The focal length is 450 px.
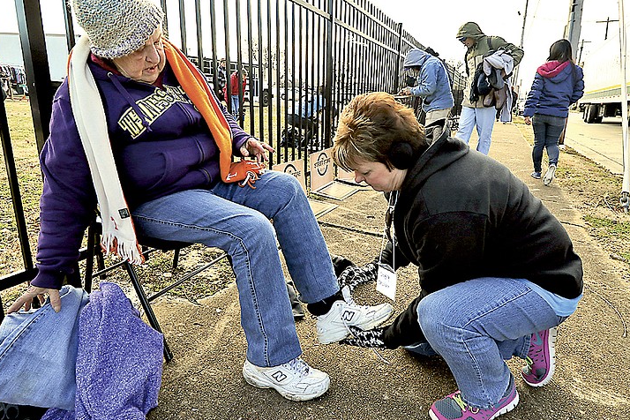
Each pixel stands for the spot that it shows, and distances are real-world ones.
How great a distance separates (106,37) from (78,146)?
0.39m

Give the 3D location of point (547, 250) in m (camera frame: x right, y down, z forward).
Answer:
(0.81, 0.14, 1.61)

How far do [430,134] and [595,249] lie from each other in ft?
8.67

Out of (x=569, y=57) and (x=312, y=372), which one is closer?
(x=312, y=372)

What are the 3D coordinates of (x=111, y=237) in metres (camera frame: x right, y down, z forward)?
(-0.78, 0.11, 1.70)

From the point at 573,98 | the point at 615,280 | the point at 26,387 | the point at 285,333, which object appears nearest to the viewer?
the point at 26,387

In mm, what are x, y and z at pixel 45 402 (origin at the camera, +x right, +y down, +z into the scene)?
(-882, 630, 1462)

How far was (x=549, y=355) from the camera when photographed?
187 centimetres

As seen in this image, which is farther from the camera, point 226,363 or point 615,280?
point 615,280

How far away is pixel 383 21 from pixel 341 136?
6526mm

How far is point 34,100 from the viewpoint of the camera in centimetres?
184

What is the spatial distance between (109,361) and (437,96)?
5821 millimetres

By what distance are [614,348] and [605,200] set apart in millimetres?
3395

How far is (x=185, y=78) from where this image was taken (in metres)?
1.96

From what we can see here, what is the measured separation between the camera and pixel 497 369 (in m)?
1.63

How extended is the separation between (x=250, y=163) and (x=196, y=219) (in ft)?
1.53

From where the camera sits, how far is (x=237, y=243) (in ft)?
5.46

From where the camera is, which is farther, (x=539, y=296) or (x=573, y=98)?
(x=573, y=98)

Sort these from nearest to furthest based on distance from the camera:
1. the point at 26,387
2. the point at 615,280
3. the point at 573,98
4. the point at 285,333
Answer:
the point at 26,387, the point at 285,333, the point at 615,280, the point at 573,98

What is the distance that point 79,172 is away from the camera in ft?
5.27

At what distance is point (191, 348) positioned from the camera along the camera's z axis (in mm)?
2138

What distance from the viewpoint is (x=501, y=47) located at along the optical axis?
215 inches

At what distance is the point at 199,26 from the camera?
8.85 ft
